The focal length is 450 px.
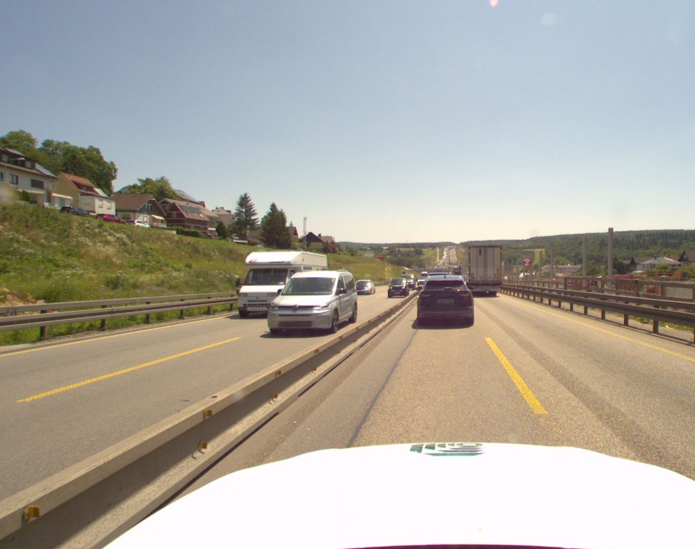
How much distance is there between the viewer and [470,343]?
9829 millimetres

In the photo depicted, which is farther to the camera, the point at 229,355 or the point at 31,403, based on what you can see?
the point at 229,355

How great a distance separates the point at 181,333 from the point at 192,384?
7379mm

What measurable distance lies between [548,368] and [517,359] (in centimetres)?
82

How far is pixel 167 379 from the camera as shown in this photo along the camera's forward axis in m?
7.49

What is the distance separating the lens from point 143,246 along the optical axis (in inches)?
2251

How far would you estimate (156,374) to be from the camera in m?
7.99

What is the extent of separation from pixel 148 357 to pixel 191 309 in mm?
9540

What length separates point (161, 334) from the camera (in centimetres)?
1390

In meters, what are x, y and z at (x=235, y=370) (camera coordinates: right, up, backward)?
(-1.74, -1.57, -7.97)

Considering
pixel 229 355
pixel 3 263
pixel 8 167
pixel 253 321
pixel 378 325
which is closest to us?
pixel 229 355

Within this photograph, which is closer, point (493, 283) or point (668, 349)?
point (668, 349)

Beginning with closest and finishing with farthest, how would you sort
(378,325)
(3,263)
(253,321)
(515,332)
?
1. (515,332)
2. (378,325)
3. (253,321)
4. (3,263)

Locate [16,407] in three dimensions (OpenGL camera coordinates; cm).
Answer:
(-383, -157, -634)

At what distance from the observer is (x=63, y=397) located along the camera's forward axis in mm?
6731

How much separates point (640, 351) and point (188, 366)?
838 centimetres

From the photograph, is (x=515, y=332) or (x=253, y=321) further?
(x=253, y=321)

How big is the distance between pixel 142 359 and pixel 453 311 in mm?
7778

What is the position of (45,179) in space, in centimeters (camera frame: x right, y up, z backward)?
(-4574, 1490, -8219)

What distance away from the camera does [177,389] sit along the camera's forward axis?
672 centimetres

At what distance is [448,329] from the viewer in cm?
1254

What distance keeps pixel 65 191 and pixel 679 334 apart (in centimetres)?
9656

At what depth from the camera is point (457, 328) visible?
12.6 meters
